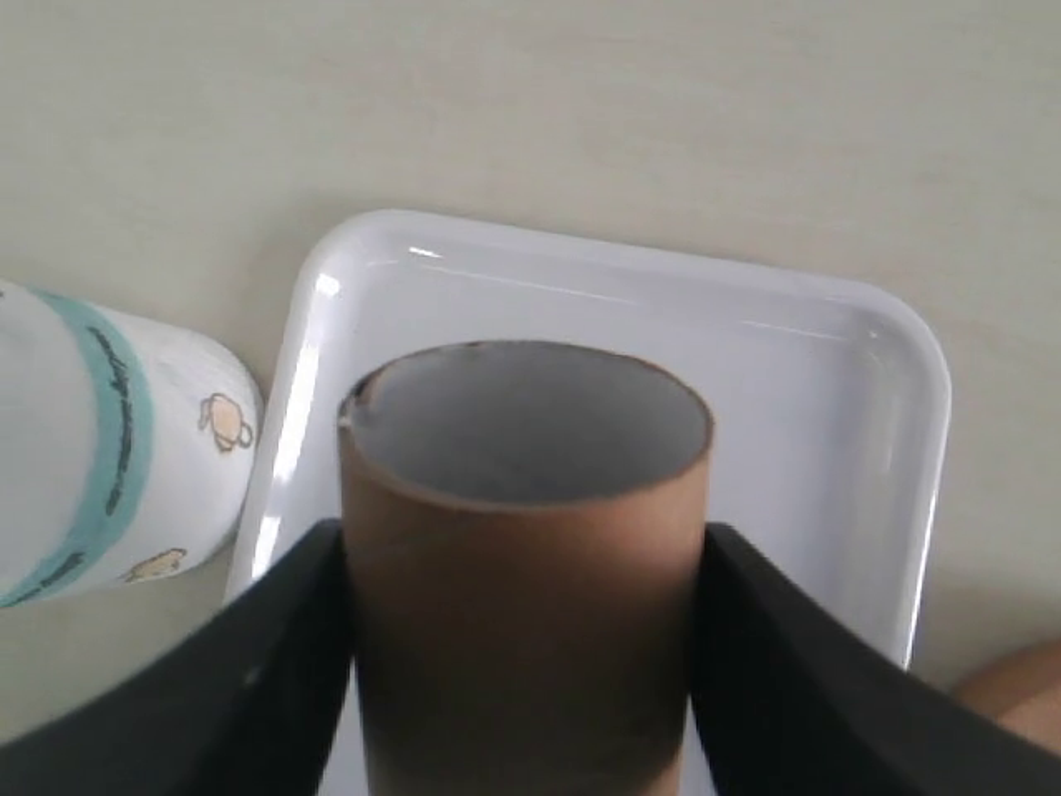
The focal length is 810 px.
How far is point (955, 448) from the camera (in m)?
0.229
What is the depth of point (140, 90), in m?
0.301
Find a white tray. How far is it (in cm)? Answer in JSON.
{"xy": [823, 380], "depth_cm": 23.5}
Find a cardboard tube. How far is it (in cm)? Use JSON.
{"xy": [521, 650], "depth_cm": 8.5}
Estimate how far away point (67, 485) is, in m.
0.191
